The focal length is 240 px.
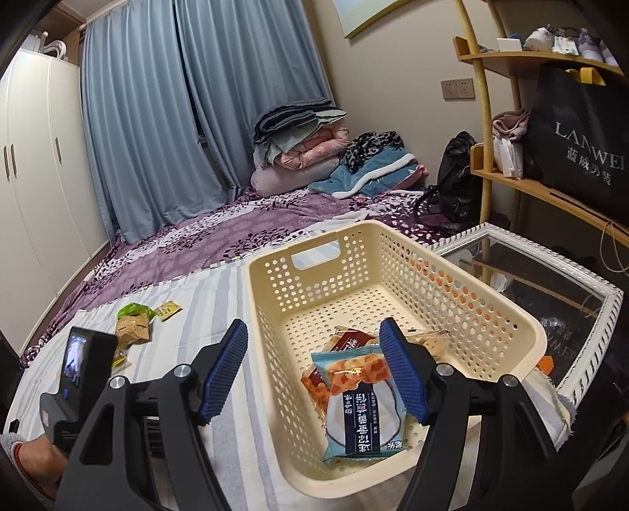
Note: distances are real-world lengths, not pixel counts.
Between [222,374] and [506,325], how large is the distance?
0.659ft

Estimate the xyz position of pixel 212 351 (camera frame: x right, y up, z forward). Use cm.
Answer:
(-4.1, -3.7, 8.6)

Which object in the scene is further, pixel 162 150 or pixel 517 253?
pixel 162 150

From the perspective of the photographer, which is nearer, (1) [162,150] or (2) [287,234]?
(2) [287,234]

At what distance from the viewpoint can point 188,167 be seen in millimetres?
1370

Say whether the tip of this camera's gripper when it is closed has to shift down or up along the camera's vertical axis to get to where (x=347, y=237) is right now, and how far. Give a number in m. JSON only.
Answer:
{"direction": "up", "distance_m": 0.067}

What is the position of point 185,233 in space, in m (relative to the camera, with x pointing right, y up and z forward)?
(-0.719, 0.143, 1.216)

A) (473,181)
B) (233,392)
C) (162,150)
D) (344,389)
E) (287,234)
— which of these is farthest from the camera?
(162,150)

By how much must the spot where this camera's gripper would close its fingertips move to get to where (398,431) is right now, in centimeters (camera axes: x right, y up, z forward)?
(6.2, -9.2, 0.9)

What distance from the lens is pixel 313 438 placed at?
172 millimetres

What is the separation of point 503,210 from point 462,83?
1.697 ft

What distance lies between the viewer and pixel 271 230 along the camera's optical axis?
97.7 cm

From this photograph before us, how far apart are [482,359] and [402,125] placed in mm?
1248

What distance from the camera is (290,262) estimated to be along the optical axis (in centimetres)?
32.6

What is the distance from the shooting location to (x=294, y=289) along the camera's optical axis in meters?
0.34

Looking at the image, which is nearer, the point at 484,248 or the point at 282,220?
the point at 484,248

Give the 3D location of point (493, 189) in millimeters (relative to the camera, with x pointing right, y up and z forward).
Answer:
(678, 262, 698)

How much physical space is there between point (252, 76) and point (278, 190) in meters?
0.95

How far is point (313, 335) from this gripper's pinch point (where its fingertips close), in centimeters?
19.0

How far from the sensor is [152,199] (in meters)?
1.37

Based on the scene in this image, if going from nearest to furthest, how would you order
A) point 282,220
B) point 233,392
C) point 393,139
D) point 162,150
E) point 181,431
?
point 181,431 < point 233,392 < point 282,220 < point 393,139 < point 162,150

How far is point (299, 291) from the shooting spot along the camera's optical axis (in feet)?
1.13

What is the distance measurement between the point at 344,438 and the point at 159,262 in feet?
3.55

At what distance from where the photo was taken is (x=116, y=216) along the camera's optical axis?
1.27m

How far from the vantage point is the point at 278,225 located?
1.01m

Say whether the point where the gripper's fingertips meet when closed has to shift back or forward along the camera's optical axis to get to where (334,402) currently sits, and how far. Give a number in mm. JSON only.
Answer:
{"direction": "forward", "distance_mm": 36}

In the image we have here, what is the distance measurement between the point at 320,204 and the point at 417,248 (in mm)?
873
